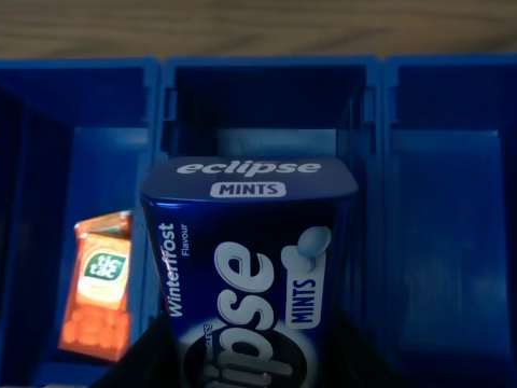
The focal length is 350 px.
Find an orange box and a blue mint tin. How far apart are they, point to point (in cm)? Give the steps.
Orange box: pixel (103, 286), depth ~ 18.2 cm
Blue mint tin: pixel (254, 268), depth ~ 6.2 cm
Gap in the image plane ~ 8.7 cm
Depth gap = 18.2 - 6.2 = 12.0 cm
Total distance = sqrt(gap in the image plane**2 + depth gap**2) = sqrt(8.7**2 + 12.0**2) = 14.8 cm
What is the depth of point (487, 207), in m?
0.217
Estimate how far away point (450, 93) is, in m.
0.177
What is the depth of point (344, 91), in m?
0.179
